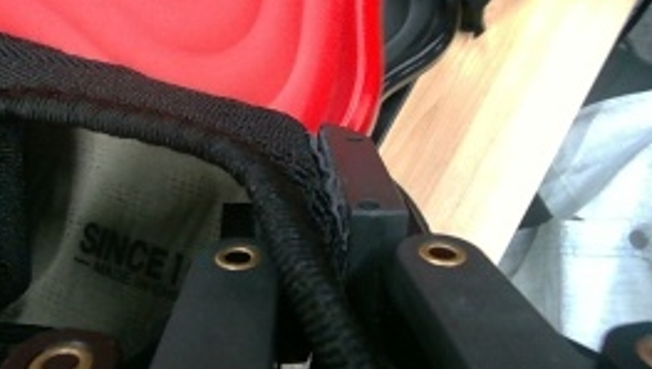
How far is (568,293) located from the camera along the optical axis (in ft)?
1.69

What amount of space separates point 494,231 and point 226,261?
0.48m

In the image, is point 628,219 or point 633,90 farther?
point 633,90

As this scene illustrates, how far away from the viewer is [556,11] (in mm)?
566

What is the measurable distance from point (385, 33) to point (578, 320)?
0.31 meters

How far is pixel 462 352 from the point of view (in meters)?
0.06

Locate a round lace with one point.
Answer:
[303, 243]

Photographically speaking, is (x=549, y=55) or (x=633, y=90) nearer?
(x=549, y=55)

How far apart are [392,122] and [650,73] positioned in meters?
0.29

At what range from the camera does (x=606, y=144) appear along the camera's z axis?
1.878 ft

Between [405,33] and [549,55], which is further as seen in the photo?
[549,55]

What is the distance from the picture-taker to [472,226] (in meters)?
0.53

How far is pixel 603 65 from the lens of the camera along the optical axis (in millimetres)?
611

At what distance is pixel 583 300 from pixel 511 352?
0.50 metres

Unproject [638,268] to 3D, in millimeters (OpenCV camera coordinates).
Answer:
(263, 71, 484)

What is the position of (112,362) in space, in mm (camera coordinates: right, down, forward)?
(-25, 21, 60)

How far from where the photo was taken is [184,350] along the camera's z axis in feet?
0.20

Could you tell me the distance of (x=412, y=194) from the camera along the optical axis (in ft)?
1.77
